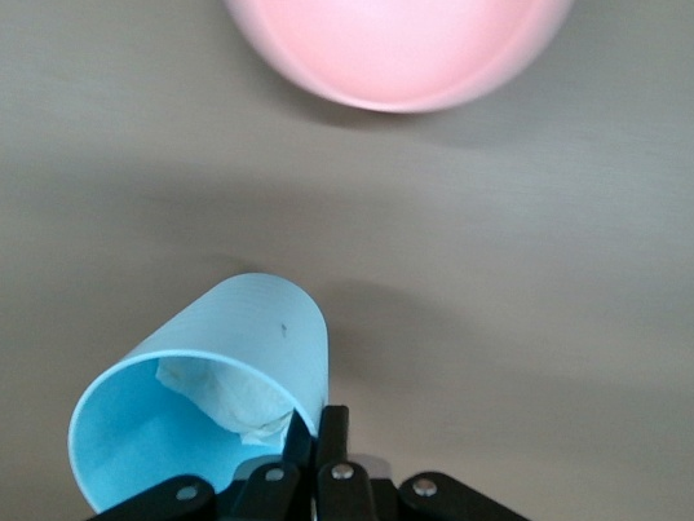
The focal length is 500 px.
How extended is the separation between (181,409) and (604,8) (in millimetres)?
252

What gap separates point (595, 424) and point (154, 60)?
285 mm

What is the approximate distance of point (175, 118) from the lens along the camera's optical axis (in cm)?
24.2

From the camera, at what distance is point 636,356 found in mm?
249

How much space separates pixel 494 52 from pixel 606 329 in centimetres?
14.5

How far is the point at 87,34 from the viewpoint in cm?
23.7

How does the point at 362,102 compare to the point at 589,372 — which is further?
the point at 589,372

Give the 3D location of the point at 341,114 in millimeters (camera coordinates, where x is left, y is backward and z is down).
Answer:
(2, -238, -70)

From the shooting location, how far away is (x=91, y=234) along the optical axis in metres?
0.254

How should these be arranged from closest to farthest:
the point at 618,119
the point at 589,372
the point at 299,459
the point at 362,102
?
the point at 299,459 < the point at 362,102 < the point at 618,119 < the point at 589,372

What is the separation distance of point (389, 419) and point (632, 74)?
0.674 ft

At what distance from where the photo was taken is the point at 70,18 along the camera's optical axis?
0.775 ft

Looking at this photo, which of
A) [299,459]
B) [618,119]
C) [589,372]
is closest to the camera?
[299,459]

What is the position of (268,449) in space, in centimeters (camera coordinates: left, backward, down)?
(3.1, -19.6, 7.3)

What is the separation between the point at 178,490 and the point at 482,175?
0.617ft

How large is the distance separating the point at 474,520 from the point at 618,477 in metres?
0.209

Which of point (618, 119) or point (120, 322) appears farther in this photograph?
point (120, 322)

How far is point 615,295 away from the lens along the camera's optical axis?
24.4 centimetres

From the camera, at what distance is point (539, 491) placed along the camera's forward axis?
0.263m

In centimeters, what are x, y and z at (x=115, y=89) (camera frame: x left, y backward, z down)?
(11.2, -24.1, -8.3)

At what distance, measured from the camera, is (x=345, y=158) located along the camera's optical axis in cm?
24.1

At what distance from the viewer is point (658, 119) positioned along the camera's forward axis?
230 millimetres

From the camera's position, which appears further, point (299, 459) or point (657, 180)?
point (657, 180)
